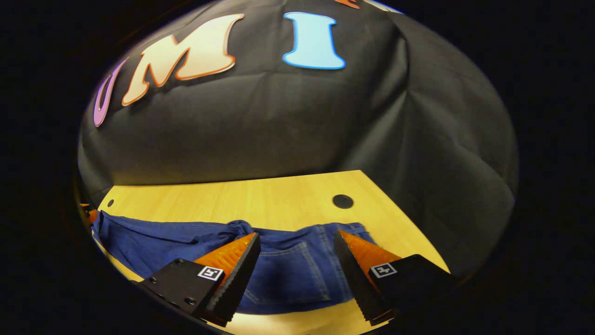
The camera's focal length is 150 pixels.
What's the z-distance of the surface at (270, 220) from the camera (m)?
0.300 meters

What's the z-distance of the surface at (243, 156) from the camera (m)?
0.390 meters

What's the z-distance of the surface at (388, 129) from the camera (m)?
0.488 meters

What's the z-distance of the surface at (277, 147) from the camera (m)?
0.404 meters

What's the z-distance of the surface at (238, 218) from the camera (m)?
0.298 meters

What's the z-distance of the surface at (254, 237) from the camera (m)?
0.128 meters

